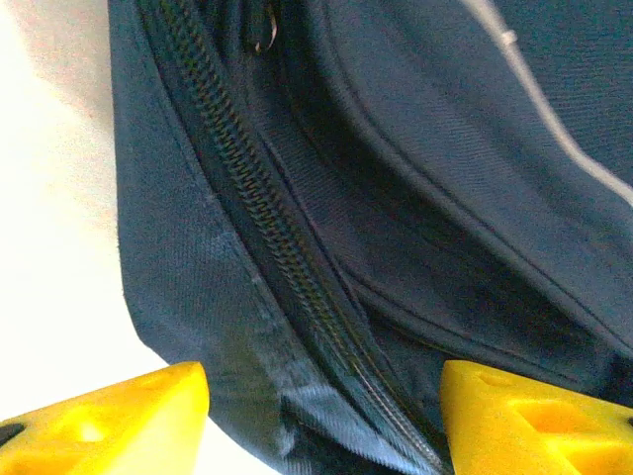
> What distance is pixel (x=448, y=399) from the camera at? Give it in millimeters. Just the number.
89
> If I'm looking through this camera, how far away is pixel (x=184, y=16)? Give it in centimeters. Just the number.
7.1
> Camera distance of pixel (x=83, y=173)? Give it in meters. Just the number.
0.134
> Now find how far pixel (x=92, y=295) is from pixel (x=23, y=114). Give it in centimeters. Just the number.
6.5
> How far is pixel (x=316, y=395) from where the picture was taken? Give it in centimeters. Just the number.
9.4
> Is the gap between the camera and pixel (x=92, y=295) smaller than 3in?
Nope
